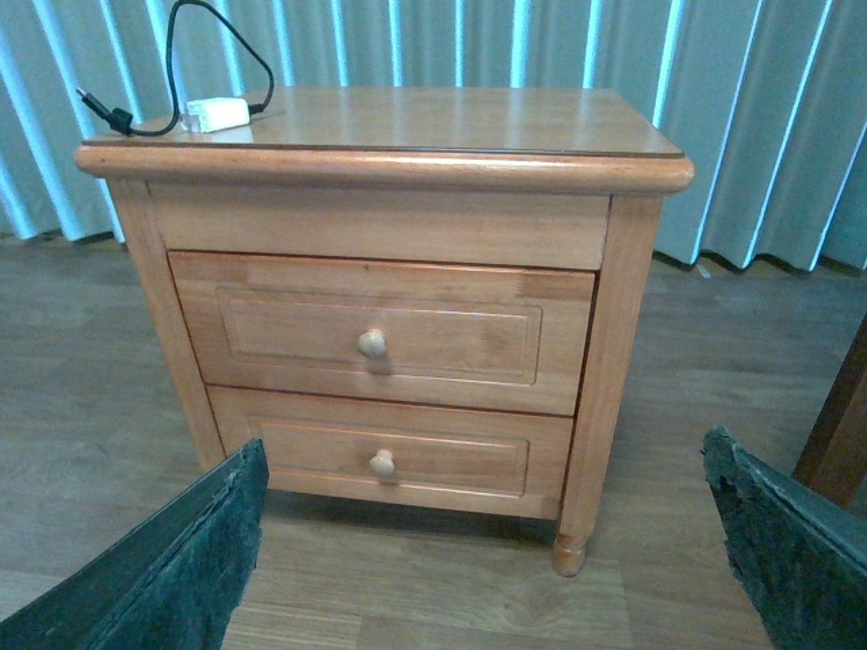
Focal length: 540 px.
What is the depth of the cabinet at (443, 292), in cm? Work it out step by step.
Physical span: about 45.6 cm
Endpoints: (114, 199), (631, 346)
Apparent span = sqrt((631 - 114)^2 + (346 - 199)^2) = 537 px
Depth = focal length * physical span / apparent span = 540 * 45.6 / 537 = 45.9 cm
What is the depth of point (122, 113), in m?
0.441
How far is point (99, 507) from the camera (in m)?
0.723
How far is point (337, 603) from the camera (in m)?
0.603
